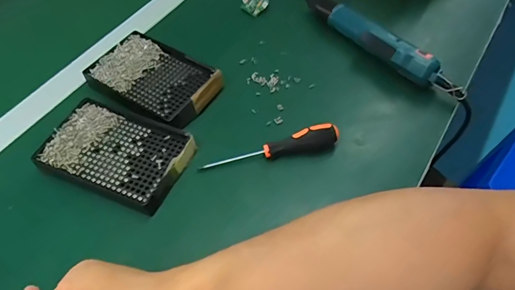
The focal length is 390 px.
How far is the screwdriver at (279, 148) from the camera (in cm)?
40.6
